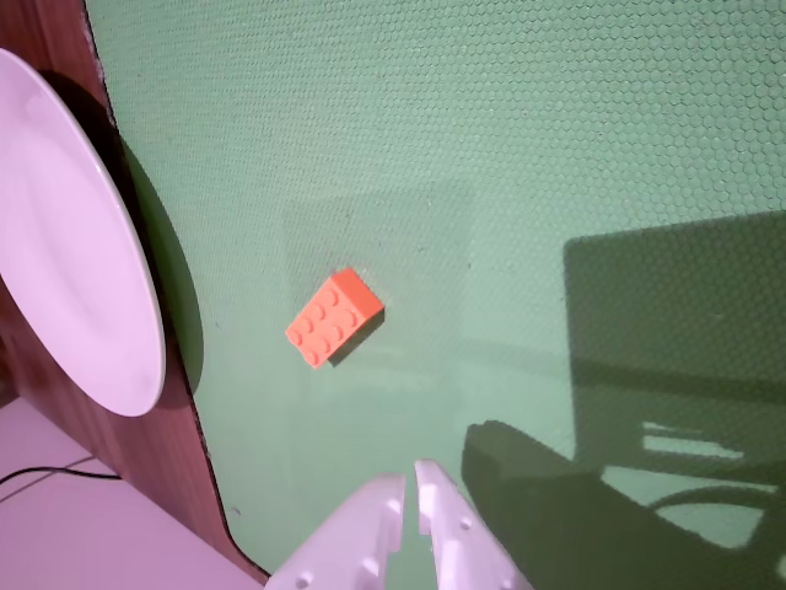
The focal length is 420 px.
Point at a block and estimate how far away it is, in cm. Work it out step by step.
Position in the image: (345, 304)
Edges: (313, 298), (348, 337)
Span in pixels = √((348 − 313)² + (337 − 298)²) = 52 px
Actual span ≈ 1.7 cm
Depth = focal length × actual span / span in pixels = 420 × 1.7 / 52 = 13.7 cm
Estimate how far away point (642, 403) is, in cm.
9.8
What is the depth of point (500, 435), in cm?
12.4
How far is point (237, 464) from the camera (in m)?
0.24
